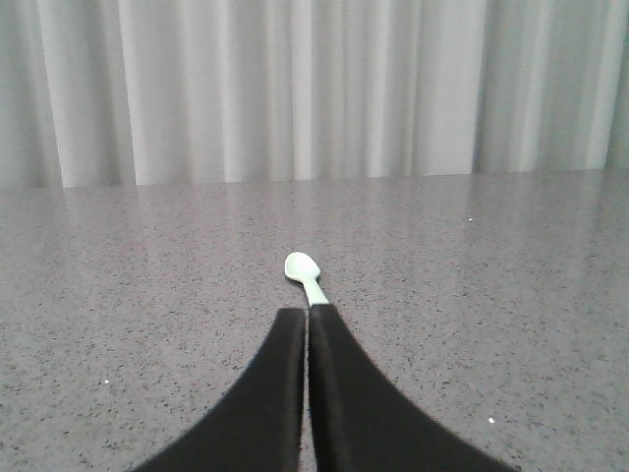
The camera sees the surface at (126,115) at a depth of 791 mm.
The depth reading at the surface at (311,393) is 109 mm.
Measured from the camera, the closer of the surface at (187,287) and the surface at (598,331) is the surface at (598,331).
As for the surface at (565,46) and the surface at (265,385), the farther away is the surface at (565,46).
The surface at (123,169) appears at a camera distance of 827 mm.
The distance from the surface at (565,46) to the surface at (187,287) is 741 mm.
